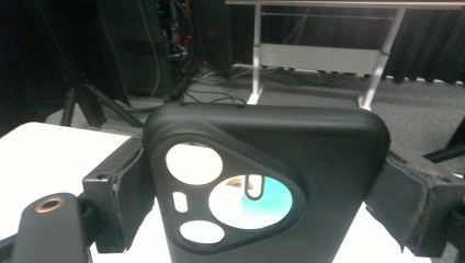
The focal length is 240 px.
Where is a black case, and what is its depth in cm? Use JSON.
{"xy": [315, 148], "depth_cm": 7.2}
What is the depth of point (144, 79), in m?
1.499
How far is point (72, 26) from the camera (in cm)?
123.1
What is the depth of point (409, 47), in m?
1.721
